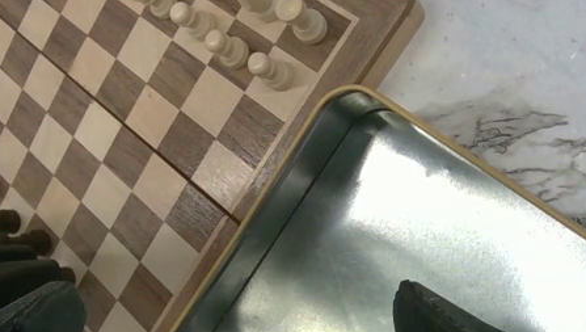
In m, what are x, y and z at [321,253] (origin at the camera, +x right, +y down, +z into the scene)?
(0.015, 0.048, 0.308)

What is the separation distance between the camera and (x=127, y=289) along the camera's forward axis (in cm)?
33.3

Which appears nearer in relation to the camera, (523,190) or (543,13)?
(523,190)

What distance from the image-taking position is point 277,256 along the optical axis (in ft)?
1.045

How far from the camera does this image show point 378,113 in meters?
0.298

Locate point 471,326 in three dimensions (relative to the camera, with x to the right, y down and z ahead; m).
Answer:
(0.034, 0.030, 0.107)

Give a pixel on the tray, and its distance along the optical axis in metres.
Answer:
(484,246), 0.277 metres

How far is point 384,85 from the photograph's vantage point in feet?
1.012

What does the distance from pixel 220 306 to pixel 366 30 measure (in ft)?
0.541

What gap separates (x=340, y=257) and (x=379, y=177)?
47mm

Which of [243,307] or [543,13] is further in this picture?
[243,307]

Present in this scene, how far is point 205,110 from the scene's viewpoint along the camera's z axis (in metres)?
0.323

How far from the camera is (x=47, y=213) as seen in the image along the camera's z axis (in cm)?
36.7

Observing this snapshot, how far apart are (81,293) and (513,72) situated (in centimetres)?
27.7

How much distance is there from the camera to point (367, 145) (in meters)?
0.304

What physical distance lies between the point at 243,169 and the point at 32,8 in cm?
20.5

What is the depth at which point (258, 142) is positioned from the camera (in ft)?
1.006
